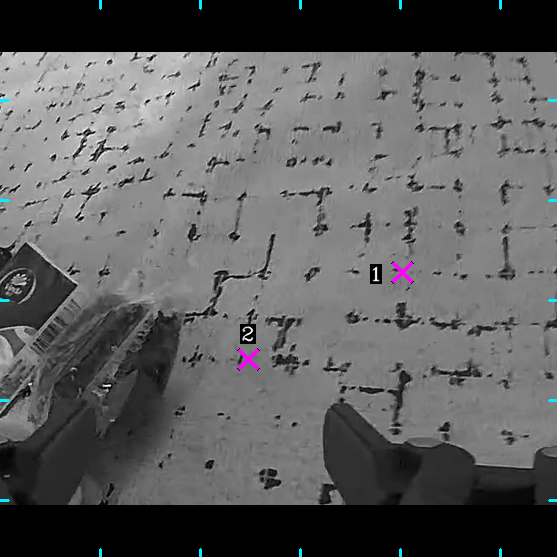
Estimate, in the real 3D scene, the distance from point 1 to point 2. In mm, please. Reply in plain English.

The distance from point 1 to point 2 is 69 mm.

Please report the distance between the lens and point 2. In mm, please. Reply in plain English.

The scene depth at point 2 is 235 mm.

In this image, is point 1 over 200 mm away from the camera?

yes

